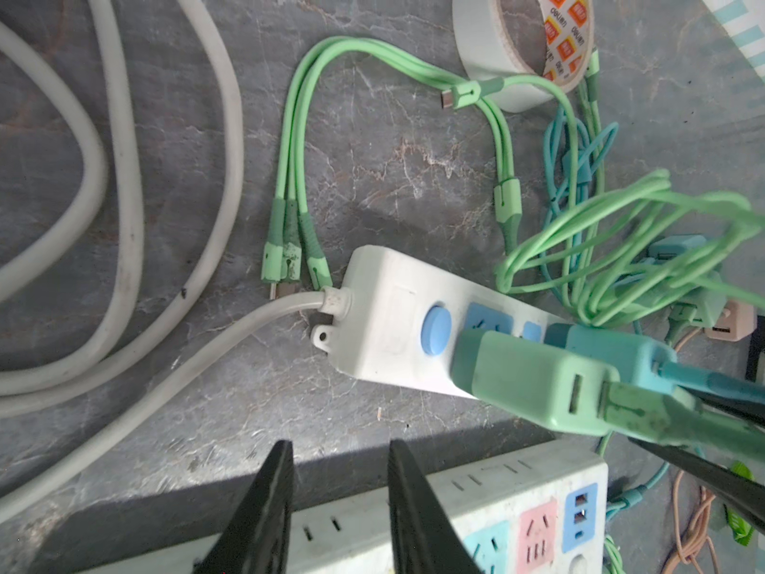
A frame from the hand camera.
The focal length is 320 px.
After a 3 inches push forward along its pointing axis, is the end effector still shy of the small white power strip @ <385, 307>?
(a) Yes (b) No
=> (b) No
Would the gripper have to move left or right to meet the small white power strip @ <385, 307>?
(a) right (b) left
=> (a) right
